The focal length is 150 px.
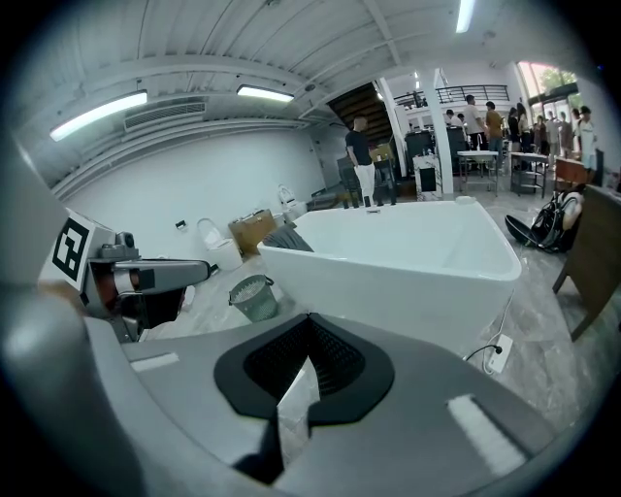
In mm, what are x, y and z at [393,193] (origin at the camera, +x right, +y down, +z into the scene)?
(588, -349, 930)

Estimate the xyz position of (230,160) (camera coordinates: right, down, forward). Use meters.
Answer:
(-1.624, -1.664, 2.522)

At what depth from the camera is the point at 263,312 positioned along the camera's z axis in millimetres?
1049

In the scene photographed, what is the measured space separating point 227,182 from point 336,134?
453.4cm

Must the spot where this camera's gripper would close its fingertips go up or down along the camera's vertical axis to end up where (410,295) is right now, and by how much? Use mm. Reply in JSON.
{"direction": "down", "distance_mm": 135}

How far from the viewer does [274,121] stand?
9.025 feet

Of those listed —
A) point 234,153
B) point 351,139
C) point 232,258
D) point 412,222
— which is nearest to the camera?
point 412,222

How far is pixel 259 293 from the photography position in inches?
39.40

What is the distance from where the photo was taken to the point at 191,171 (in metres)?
2.03

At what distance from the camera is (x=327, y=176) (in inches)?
188.00

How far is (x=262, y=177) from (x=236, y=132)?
3.708ft

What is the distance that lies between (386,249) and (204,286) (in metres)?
2.56

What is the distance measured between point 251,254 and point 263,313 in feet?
5.57

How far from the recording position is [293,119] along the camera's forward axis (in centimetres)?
315.6

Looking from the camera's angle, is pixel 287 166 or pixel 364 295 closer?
pixel 364 295

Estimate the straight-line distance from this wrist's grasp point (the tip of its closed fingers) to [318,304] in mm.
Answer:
896

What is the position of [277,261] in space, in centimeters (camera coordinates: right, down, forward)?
(-21.8, 12.6, 95.6)

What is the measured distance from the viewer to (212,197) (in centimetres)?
235.7

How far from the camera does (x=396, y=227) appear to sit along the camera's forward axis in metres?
0.94

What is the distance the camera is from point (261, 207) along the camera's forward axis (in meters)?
3.13

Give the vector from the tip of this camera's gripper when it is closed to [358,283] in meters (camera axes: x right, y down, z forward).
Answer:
(0.207, 0.119, 0.475)

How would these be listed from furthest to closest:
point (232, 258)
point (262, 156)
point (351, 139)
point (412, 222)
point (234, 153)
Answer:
point (262, 156) > point (234, 153) > point (232, 258) > point (351, 139) > point (412, 222)

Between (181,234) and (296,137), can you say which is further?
(296,137)

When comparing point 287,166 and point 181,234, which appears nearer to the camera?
point 181,234

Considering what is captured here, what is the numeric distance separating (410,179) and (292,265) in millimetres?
3219

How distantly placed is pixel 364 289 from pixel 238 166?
3241 mm

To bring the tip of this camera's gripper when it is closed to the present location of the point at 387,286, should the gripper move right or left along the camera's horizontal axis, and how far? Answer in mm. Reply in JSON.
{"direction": "right", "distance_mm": 291}
